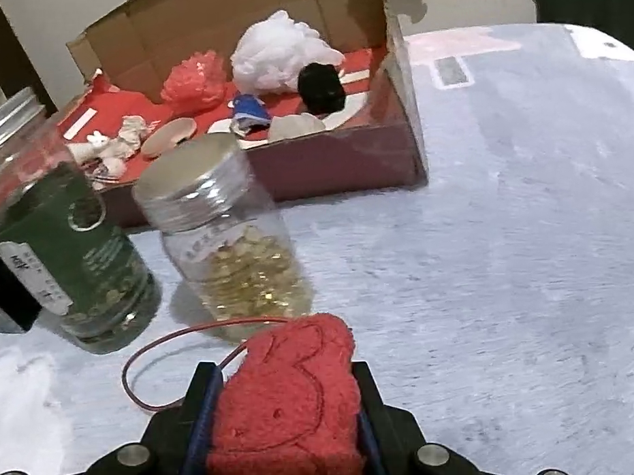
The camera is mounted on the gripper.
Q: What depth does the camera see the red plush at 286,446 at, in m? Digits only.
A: 0.082
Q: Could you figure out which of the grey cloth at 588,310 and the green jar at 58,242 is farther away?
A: green jar
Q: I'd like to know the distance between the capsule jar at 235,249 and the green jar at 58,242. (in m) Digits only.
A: 0.081
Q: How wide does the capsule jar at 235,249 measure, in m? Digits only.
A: 0.042
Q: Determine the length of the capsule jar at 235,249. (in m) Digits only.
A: 0.072
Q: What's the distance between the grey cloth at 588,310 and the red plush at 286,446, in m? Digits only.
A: 0.120
